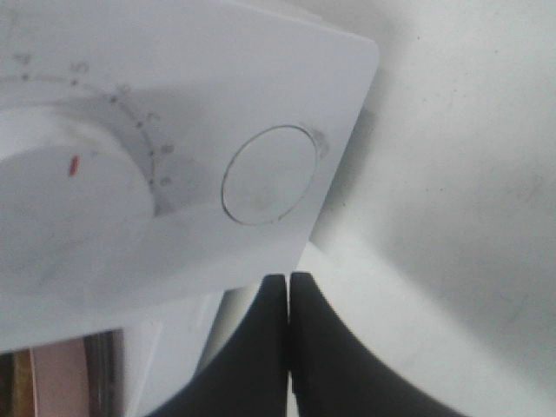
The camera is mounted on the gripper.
In this photo, of pixel (343, 174) and pixel (238, 341), the more distant one is pixel (343, 174).
Pixel (361, 199) has a depth from the camera of 0.16m.
The range offset of pixel (475, 299) beyond pixel (317, 316) is 0.03m.
